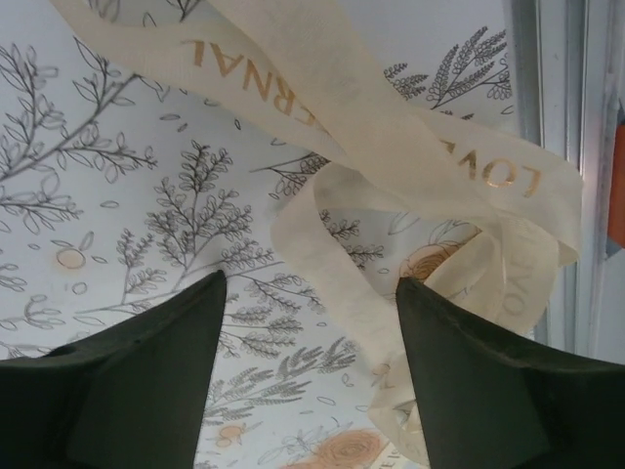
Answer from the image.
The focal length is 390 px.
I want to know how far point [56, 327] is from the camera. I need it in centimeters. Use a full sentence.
Point [56, 327] is at a depth of 15.2 centimeters.
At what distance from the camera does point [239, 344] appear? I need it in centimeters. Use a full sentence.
From the lens, point [239, 344] is about 17.3 centimeters away.
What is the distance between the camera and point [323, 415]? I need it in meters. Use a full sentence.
The distance between the lens and point [323, 415] is 0.213 meters.
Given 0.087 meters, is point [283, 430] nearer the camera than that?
no
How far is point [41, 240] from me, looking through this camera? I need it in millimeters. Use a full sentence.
The distance from the camera to point [41, 240] is 131 millimeters.
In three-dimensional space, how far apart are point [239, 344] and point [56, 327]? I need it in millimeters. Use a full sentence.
Point [239, 344] and point [56, 327] are 74 millimeters apart.
